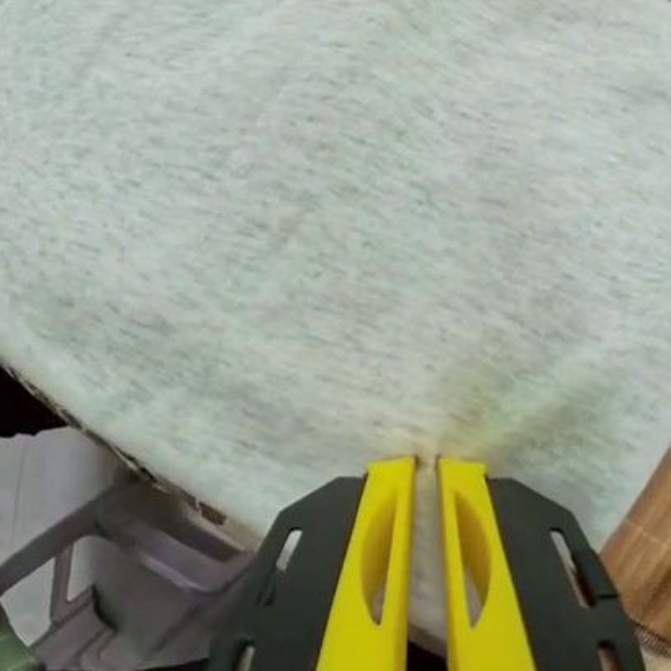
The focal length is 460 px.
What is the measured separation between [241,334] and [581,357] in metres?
0.13

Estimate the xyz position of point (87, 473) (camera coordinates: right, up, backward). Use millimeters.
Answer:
(-603, -282, -992)

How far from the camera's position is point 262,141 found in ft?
0.63

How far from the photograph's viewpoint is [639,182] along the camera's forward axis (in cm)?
15.0

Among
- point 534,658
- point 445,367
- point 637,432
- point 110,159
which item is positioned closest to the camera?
point 534,658

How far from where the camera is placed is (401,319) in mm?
173

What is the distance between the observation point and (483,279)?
0.542ft

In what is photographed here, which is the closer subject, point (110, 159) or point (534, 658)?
point (534, 658)

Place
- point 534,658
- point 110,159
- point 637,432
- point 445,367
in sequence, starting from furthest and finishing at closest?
point 110,159 → point 445,367 → point 637,432 → point 534,658

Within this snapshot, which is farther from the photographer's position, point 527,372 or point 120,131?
point 120,131

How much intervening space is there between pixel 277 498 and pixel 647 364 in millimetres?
153

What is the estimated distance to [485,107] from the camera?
0.17m

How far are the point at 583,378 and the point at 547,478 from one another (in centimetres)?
3.9

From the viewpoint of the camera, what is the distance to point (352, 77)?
0.611ft

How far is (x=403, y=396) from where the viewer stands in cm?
17.0

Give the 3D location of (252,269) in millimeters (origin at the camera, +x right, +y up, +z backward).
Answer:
(-33, 27, -187)

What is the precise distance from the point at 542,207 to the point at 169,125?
165 mm

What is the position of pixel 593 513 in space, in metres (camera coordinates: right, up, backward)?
(0.090, -0.059, -0.133)

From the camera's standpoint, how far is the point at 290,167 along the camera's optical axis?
0.615 feet

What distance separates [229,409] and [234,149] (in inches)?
4.29

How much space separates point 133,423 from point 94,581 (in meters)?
1.04

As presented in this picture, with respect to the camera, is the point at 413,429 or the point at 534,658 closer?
the point at 534,658

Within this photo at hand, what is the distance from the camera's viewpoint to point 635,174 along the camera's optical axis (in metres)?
0.15
